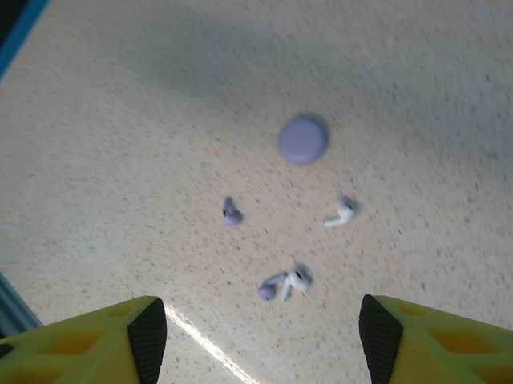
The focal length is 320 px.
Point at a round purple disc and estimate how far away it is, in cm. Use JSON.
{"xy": [303, 138], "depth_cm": 31.2}
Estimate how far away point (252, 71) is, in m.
0.373
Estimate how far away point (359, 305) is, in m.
0.280
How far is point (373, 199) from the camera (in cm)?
29.6
